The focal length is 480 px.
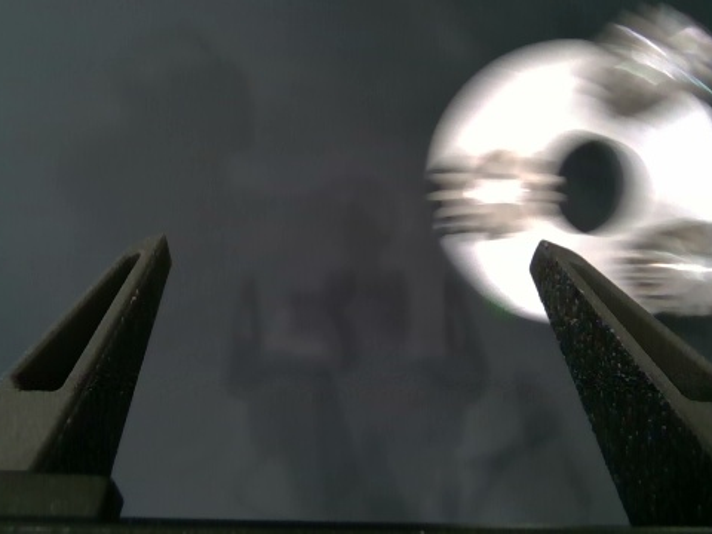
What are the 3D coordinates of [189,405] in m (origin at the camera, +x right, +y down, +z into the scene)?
(-0.085, 0.071, 0.238)

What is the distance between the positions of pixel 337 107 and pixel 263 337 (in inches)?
4.86

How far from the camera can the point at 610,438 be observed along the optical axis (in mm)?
97

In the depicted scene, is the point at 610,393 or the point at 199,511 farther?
the point at 199,511

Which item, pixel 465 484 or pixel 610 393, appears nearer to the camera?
pixel 610 393

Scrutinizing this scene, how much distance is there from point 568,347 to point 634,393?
23 millimetres

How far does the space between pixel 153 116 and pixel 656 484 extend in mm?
248

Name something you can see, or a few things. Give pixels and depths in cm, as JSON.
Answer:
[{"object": "blurred disc", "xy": [490, 119], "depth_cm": 24.2}]

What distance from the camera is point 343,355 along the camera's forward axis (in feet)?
0.80

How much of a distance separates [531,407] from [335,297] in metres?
0.11

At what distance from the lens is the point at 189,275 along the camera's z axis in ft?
0.79

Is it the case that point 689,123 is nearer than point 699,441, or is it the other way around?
point 699,441

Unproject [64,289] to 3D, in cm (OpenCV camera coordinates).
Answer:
(-15.1, 1.2, 23.6)

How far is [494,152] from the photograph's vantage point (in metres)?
0.24

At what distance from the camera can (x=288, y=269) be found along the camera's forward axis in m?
0.24

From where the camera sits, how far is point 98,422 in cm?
7.9

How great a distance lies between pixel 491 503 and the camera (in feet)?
0.81

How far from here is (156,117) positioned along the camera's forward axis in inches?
9.47
